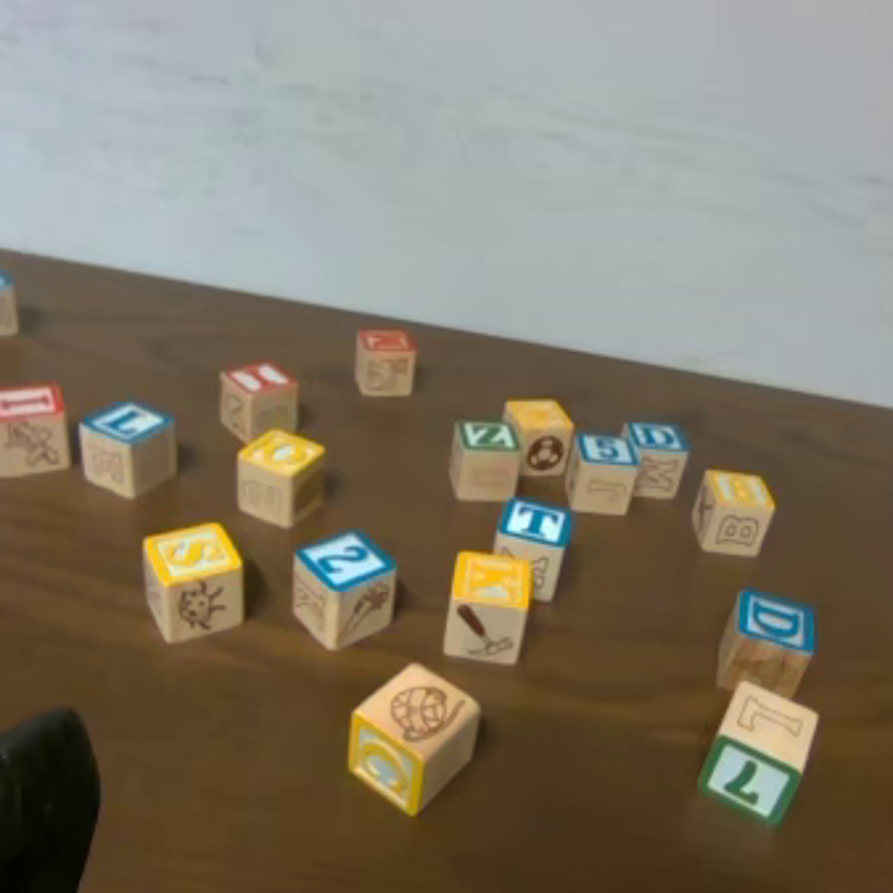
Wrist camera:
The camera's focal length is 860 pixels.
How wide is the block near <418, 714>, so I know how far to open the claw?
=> Roughly 3.7 cm.
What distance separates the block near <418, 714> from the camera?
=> It's about 27.4 cm away.
